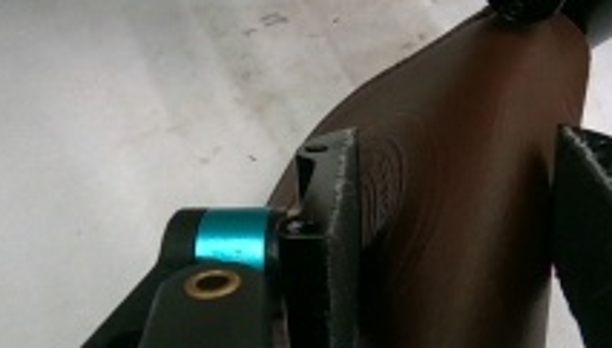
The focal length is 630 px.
**what is distance of the point at (211,4) to the camera
[centimeters]**
23

**Quick one: depth of the point at (139,260) (centimeters)?**
17

**Looking at this photo, what's the depth of the point at (521,280) (centimeters)?**
9

**I want to know how far the point at (397,107) is from the camera. [centimeters]**
12

**Which is at less depth: the point at (251,225) or the point at (429,127)?**
point at (251,225)

**Camera distance of the point at (389,125) (centimeters)?**
12

